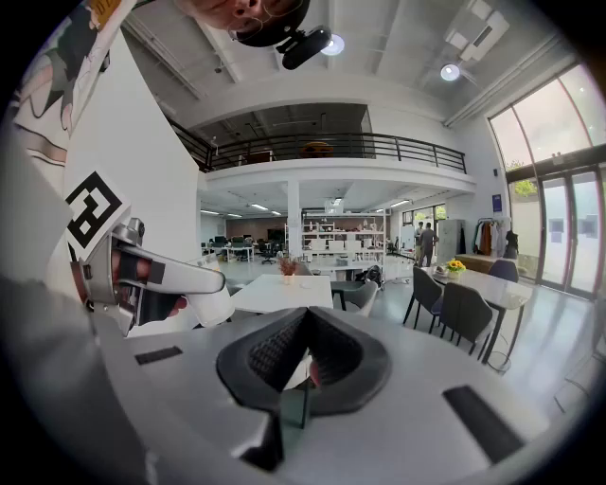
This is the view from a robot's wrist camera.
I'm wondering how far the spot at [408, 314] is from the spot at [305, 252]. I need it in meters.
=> Just about 2.3 m.
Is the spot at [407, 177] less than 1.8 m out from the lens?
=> no
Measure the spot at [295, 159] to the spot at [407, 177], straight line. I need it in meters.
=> Straight line: 2.6 m.
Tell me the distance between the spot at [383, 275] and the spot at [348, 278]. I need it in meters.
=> Roughly 0.9 m in a straight line.
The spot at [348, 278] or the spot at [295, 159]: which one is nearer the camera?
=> The spot at [295, 159] is closer.
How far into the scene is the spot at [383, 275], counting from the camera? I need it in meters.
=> It's roughly 3.0 m from the lens.
